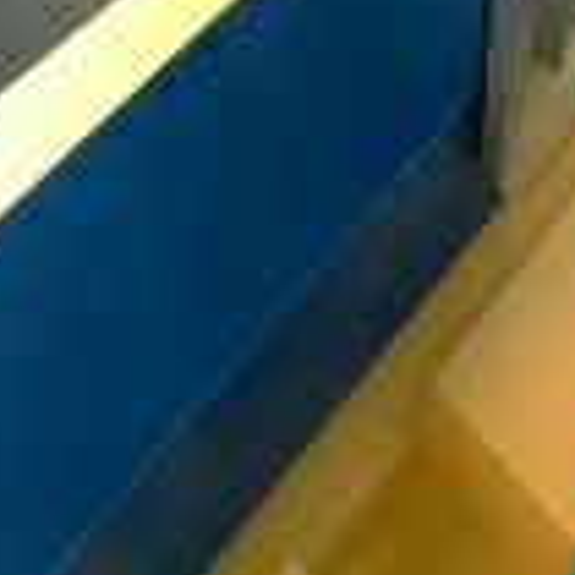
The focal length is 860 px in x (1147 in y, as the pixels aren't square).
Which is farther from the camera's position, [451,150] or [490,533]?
[490,533]

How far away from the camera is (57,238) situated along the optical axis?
11.9cm

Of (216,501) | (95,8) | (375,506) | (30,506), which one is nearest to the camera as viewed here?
(30,506)

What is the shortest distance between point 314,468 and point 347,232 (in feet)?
0.149

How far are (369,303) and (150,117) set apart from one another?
0.129ft

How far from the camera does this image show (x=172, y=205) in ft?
0.393

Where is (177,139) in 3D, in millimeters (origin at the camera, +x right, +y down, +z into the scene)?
(-15, -16, 124)

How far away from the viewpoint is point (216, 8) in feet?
0.619

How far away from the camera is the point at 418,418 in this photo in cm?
15.5

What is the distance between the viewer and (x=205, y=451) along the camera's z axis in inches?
4.52

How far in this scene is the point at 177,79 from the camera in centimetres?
12.9

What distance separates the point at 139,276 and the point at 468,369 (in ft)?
0.202

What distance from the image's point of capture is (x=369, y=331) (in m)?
0.141

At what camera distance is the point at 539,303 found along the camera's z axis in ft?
0.498

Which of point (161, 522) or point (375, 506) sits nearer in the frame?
point (161, 522)

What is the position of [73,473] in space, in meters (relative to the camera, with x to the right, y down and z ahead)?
(-0.025, 0.016, 0.106)

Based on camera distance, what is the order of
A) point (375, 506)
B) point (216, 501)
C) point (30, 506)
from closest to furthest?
1. point (30, 506)
2. point (216, 501)
3. point (375, 506)

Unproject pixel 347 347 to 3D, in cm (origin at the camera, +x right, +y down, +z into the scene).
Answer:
(1.0, 0.7, 13.7)

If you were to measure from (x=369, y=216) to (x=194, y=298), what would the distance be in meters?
0.025

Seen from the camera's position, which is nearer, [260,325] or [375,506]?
[260,325]

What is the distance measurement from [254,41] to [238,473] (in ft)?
0.160

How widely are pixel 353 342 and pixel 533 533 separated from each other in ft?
0.136

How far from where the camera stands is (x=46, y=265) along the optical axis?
4.62 inches
